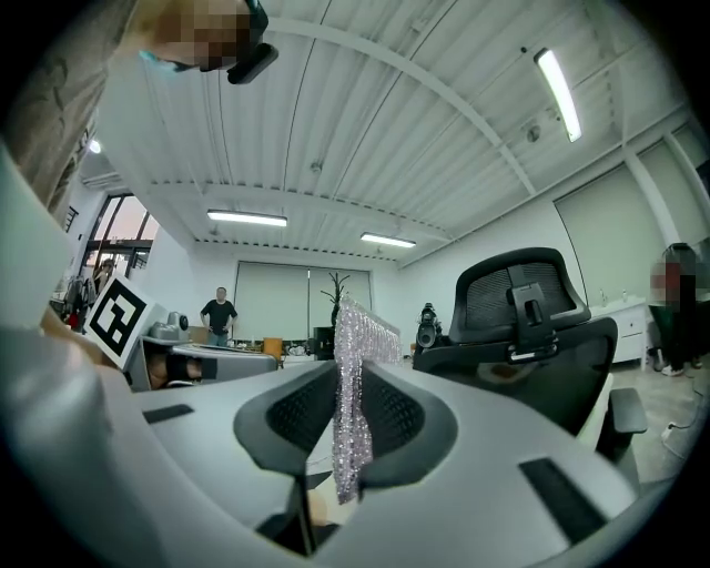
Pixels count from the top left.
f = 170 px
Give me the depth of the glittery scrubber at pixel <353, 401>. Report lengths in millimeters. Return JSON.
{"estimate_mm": 98}

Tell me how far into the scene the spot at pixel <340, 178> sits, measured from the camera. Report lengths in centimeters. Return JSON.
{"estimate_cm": 198.1}

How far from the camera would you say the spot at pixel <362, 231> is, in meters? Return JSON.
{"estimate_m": 3.336}

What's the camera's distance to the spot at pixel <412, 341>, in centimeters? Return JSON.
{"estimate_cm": 427.5}

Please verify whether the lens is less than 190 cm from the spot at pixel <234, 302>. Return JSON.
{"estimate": false}

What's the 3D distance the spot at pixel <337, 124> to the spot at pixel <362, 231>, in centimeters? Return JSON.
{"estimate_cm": 213.2}

